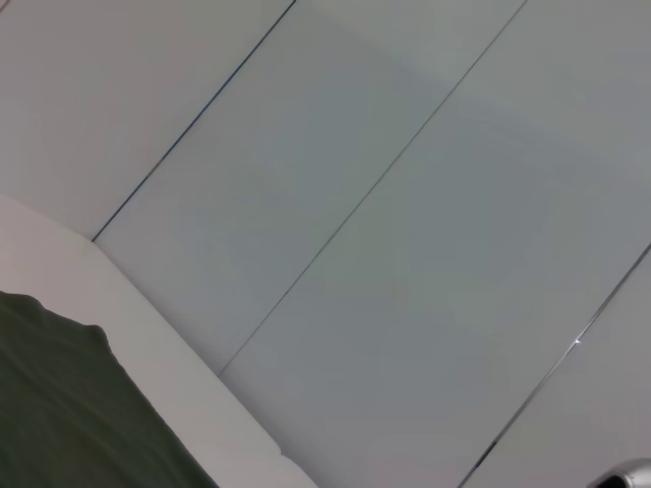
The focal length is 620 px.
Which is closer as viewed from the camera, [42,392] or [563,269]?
[42,392]

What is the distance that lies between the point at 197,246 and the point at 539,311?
58.9 cm

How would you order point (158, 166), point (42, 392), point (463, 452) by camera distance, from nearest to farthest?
point (42, 392)
point (463, 452)
point (158, 166)

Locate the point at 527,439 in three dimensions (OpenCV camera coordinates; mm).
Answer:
(277, 255, 832)

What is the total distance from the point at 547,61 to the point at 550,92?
5.8cm

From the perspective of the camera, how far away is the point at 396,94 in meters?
1.085

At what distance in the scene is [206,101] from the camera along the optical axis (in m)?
1.207

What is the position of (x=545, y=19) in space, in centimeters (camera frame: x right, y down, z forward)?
(37.4, -37.8, 103.3)

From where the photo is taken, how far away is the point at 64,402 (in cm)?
52.2

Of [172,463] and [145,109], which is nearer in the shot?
[172,463]

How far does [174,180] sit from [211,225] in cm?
13.2

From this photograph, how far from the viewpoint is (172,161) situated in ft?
3.932

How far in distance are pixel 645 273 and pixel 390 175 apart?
40.6 cm

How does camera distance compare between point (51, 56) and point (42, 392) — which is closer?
point (42, 392)

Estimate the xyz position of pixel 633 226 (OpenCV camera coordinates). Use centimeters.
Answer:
(44.0, -3.1, 87.7)

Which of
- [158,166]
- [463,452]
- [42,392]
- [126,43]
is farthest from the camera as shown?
[158,166]

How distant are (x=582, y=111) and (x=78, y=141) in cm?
82.0

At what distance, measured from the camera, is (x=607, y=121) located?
940 millimetres

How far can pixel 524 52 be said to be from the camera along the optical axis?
3.370ft

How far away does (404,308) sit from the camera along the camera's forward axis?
0.951 metres

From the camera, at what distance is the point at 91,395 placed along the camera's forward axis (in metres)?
0.569

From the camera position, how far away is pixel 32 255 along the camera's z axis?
831mm

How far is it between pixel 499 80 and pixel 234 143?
0.484 meters
